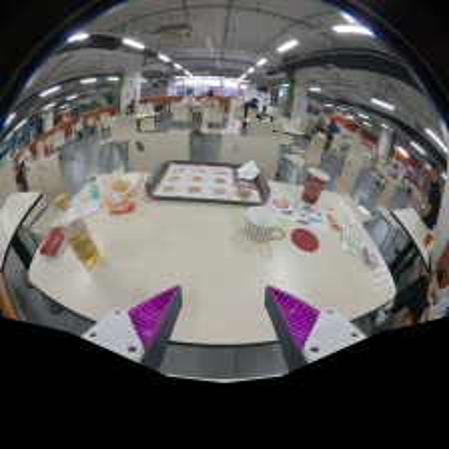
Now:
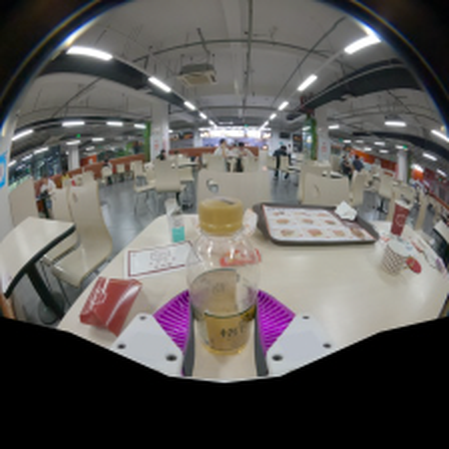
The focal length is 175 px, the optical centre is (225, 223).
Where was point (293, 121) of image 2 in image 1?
[273, 77]
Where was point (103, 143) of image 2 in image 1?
[77, 99]
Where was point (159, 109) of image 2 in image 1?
[133, 62]
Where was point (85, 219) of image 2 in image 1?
[51, 184]
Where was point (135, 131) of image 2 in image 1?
[108, 83]
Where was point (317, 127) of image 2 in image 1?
[296, 86]
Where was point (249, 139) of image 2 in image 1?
[225, 88]
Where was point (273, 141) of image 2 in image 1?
[250, 92]
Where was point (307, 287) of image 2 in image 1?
[150, 233]
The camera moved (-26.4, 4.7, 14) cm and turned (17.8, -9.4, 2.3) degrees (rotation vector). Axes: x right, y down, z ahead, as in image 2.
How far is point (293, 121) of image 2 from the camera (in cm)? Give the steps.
In image 1: (273, 77)
Lens distortion: too large to triangulate
Estimated depth ≈ 671.2 cm
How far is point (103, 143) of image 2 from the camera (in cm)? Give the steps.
In image 1: (77, 99)
Lens distortion: too large to triangulate
Estimated depth ≈ 614.0 cm
